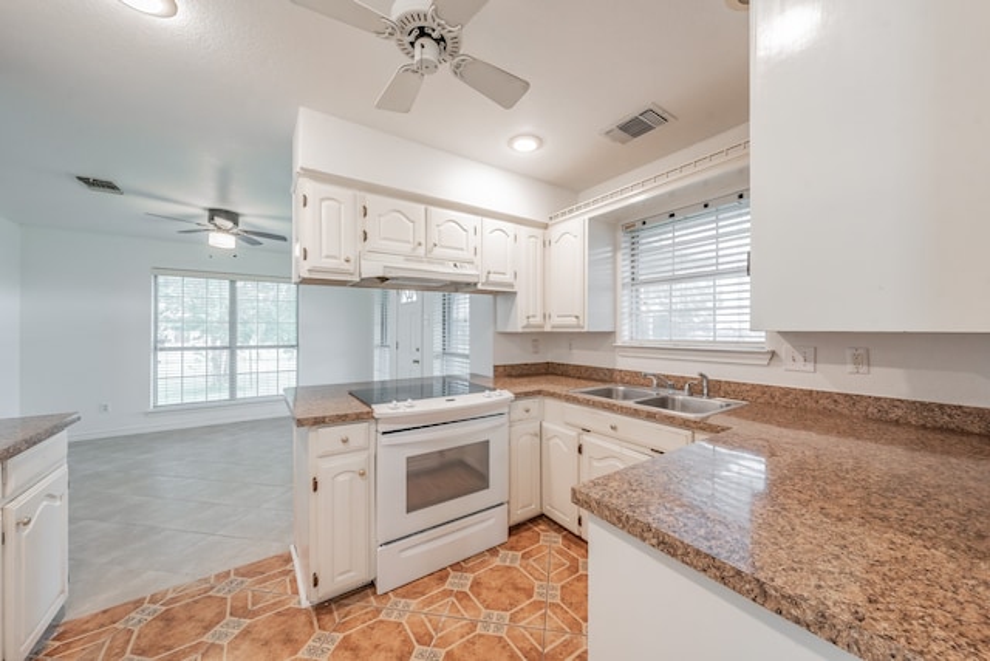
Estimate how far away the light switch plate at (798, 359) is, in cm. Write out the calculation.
Opposite edges: (783, 359), (815, 359)
Actual size ≈ 15.8 cm
Size in the image = 815 - 783 = 32 px
Focal length ≈ 380 px
Distance from the camera = focal length × actual size / size in the image = 380 × 15.8 / 32 = 187.6 cm
